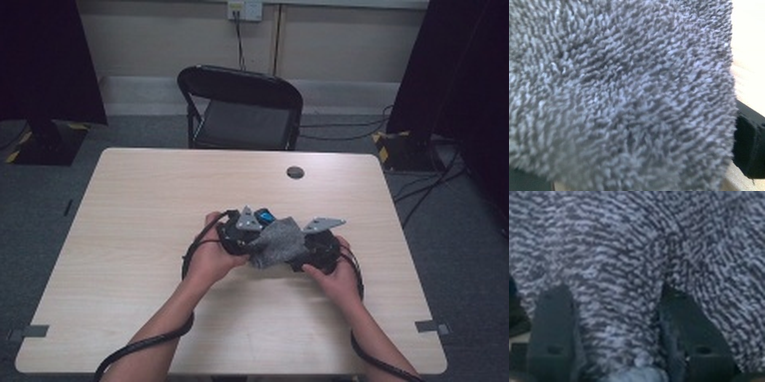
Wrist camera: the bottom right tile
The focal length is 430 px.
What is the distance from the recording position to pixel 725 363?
80mm

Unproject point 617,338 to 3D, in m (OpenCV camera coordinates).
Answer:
(-0.004, 0.011, 0.091)

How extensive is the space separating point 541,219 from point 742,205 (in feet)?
0.183

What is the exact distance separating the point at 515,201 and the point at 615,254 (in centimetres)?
4.2

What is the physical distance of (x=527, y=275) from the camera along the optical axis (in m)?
0.116

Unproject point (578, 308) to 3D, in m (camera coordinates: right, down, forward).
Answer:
(-0.014, 0.005, 0.096)

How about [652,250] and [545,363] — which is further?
[652,250]

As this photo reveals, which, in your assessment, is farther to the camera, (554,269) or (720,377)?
(554,269)

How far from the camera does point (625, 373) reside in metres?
0.087

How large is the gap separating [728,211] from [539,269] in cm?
5.4

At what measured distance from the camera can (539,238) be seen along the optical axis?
11.6 cm

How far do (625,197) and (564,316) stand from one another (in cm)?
3.8

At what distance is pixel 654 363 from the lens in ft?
0.297

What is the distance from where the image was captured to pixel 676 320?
91 mm

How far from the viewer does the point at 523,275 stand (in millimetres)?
117

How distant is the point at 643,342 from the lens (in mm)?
92

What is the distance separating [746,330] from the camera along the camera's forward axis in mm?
111

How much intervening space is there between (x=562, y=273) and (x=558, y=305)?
0.015 meters

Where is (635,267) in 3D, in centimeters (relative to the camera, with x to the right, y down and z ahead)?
(-0.1, -0.4, 10.0)
